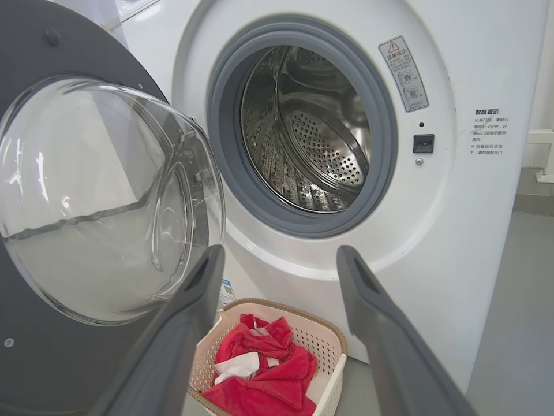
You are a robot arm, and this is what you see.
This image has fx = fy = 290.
[request] I want the one farther from the camera, the spot at pixel column 319, row 103 or the spot at pixel column 120, row 223.
[reply] It's the spot at pixel column 319, row 103.
[request] Camera-wise, the spot at pixel column 2, row 67 or the spot at pixel column 508, row 292, which is closer?
[reply] Pretty sure it's the spot at pixel column 2, row 67.
[request] Depth to the spot at pixel column 255, row 315, please. (in cm)
[reply] Roughly 60.3cm.
[request] Distance of the spot at pixel column 453, row 51 from the lens, in cm?
[reply] The camera is 26.2cm from the spot at pixel column 453, row 51.
[request] The spot at pixel column 154, row 204 — depth, in cm?
[reply] I'd say 33.0cm.
[request] Can you estimate how far the spot at pixel column 120, row 223 is from the spot at pixel column 319, row 103, in cm?
[reply] Looks like 54.3cm.
[request] dist the spot at pixel column 453, row 51 to the spot at pixel column 255, row 315, in cm?
[reply] roughly 54.9cm
